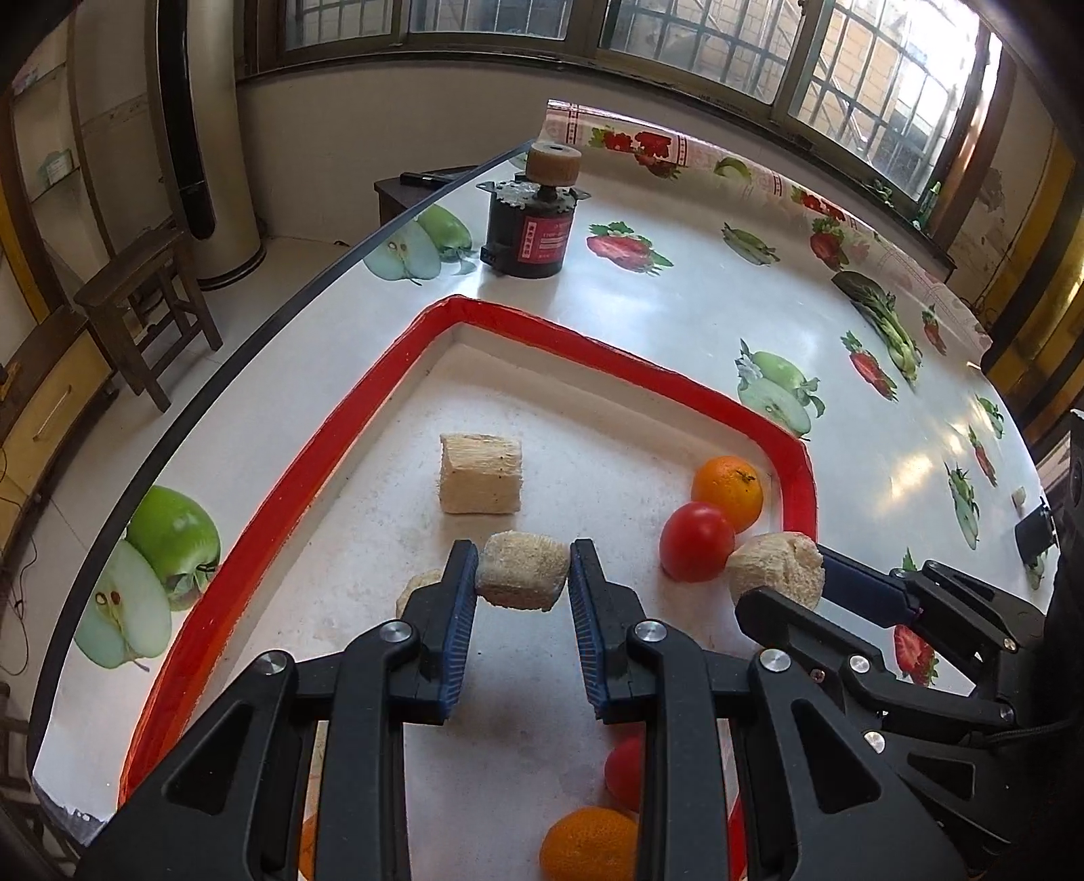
If a robot that mixes up left and right were told to grab the one on the left in this view, which of the beige chunk at pixel <480, 466> or the green fruit at pixel <171, 530> would it grab?
Answer:
the beige chunk
If objects are stored in an array ordered by image column, with index 0 at the left, which gets index 0: the green fruit at pixel <171, 530> or the beige chunk at pixel <480, 466>?
Answer:
the green fruit
